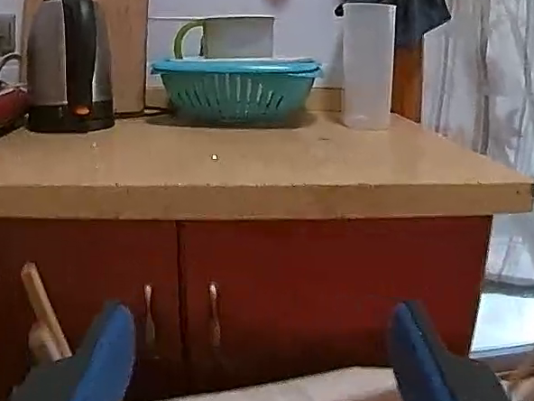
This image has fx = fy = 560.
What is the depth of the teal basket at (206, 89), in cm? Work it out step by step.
Actual span ~ 22.8 cm
Edge pixels: (166, 91), (308, 92)
Apparent span = sqrt((308 - 166)**2 + (92 - 91)**2) = 142 px
Depth = focal length * actual span / apparent span = 560 * 22.8 / 142 = 89.9 cm
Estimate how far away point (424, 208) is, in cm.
58.4
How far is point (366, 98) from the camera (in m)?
0.90
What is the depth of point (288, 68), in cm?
83.2
